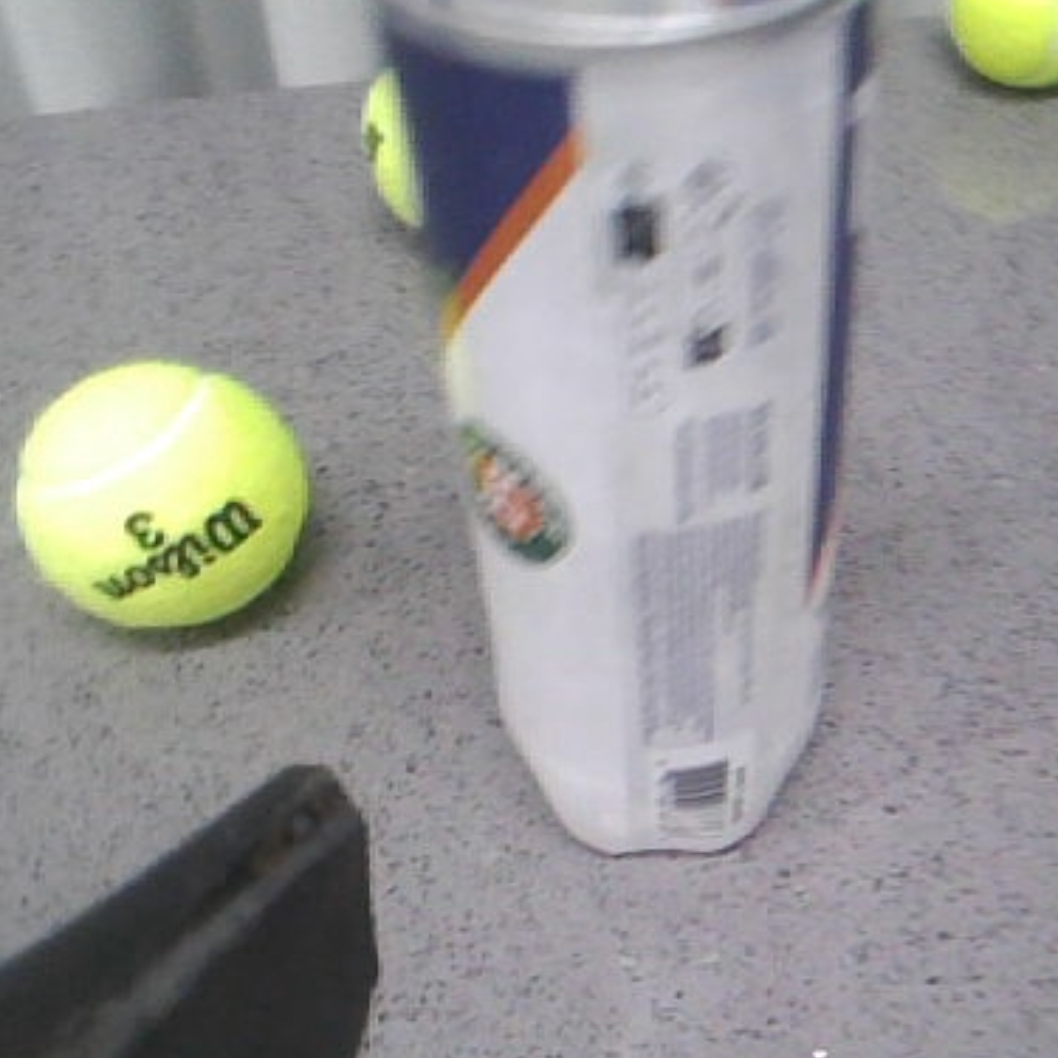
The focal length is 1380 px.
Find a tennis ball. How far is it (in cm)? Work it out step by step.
Position in the image: (162, 495)
Edge pixels: (160, 362), (160, 624)
Apparent span = 624 - 362 = 262 px
Actual span ≈ 6.5 cm
Distance from the camera = focal length · actual span / apparent span = 1380 · 6.5 / 262 = 34.2 cm
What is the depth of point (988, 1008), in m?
0.30
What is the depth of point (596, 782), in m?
0.29
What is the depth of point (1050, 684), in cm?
36.2
